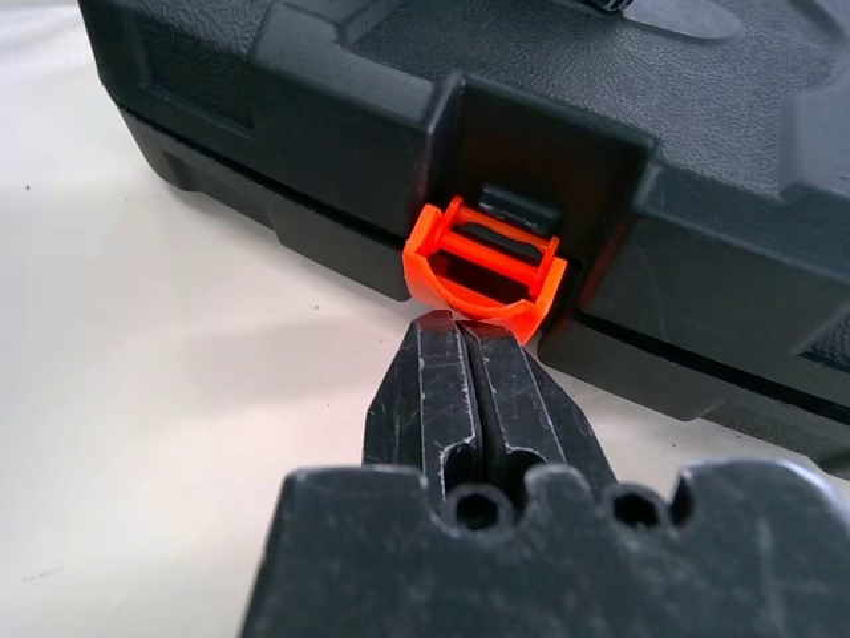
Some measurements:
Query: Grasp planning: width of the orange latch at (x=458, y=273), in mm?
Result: 20 millimeters
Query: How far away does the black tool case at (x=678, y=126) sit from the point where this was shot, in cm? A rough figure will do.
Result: 9 centimeters
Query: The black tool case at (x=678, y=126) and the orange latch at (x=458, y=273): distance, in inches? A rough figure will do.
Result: 2 inches
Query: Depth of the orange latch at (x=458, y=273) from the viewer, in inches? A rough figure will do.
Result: 4 inches
